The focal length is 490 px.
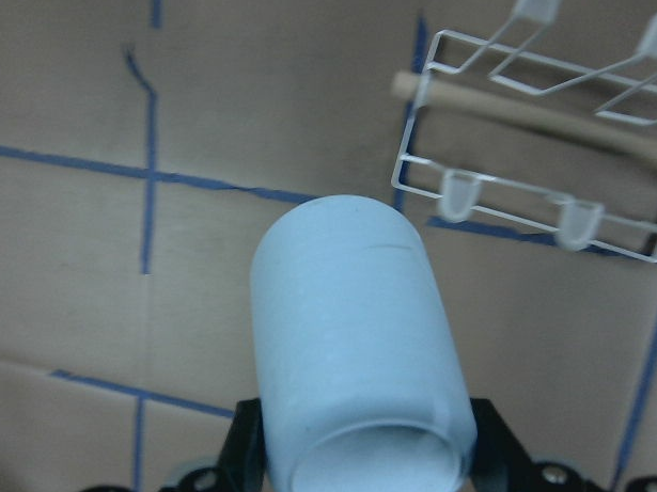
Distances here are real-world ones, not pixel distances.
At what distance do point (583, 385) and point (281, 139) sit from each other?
35.5 cm

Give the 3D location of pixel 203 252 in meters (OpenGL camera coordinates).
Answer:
(-0.123, -0.006, -0.489)

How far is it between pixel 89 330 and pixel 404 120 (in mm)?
394

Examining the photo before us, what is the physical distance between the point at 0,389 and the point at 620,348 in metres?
0.657

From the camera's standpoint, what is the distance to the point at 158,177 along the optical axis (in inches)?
18.92

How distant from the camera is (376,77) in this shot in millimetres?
424

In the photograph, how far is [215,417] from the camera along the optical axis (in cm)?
52.7

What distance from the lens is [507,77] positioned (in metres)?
0.404

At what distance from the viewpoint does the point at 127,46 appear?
18.05 inches

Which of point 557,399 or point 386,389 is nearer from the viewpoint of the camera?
point 386,389

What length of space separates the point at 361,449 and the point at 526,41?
37.7 cm

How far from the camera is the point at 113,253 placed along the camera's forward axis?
0.507 metres

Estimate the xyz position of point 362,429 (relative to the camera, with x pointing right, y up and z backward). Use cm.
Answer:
(0.9, -4.7, -12.5)

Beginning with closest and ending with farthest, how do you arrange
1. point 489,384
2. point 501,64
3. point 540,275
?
point 501,64 < point 540,275 < point 489,384

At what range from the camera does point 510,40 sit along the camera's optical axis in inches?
15.68

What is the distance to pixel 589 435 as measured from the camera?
45.6 centimetres

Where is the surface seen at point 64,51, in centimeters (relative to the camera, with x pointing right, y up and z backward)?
(-25.3, 18.6, -47.1)

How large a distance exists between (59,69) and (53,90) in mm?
20

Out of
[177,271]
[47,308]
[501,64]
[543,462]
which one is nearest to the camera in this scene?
[543,462]

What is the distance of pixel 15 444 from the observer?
0.587 meters

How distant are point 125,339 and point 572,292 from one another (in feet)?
1.455

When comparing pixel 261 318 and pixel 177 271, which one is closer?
pixel 261 318

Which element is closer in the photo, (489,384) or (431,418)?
(431,418)
